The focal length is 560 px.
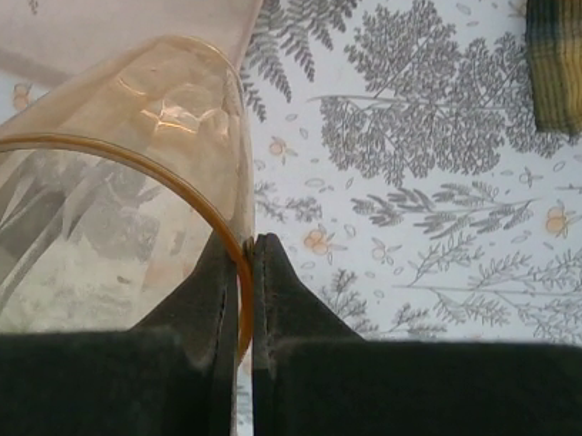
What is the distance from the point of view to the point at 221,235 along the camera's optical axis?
0.13 m

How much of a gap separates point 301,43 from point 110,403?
0.994 ft

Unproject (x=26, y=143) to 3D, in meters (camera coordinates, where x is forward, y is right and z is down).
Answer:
(0.111, -0.055, -0.015)

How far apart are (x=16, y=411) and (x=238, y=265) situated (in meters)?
0.09

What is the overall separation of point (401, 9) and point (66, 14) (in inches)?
7.57

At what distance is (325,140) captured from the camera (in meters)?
0.34

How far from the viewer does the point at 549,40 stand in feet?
0.94

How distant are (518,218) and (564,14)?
124 mm

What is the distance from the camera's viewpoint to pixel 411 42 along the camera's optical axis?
0.31 metres

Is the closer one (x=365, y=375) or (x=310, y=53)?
(x=365, y=375)

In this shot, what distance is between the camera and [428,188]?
34.6 cm

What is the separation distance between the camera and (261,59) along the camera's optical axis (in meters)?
0.32

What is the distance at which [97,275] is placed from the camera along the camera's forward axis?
0.18 metres

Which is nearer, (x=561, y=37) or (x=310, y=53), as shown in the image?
(x=561, y=37)

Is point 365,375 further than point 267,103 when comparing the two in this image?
No

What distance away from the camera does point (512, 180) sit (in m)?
0.34

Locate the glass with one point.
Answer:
(84,217)

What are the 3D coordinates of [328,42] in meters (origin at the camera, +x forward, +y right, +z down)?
(0.314, 0.021, -0.100)
